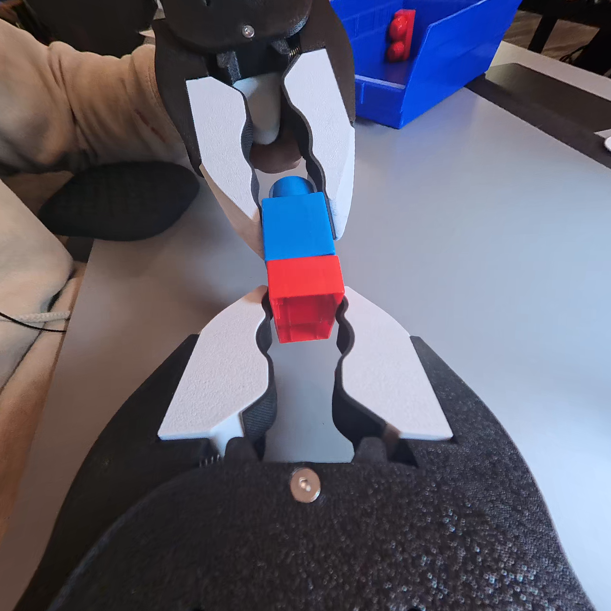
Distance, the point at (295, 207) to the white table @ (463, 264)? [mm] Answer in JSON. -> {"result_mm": 172}
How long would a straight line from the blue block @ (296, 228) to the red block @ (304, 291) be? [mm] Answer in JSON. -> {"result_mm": 32}
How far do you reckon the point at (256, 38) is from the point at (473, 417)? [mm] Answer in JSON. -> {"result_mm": 181}
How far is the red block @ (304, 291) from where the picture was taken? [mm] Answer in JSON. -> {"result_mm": 106}
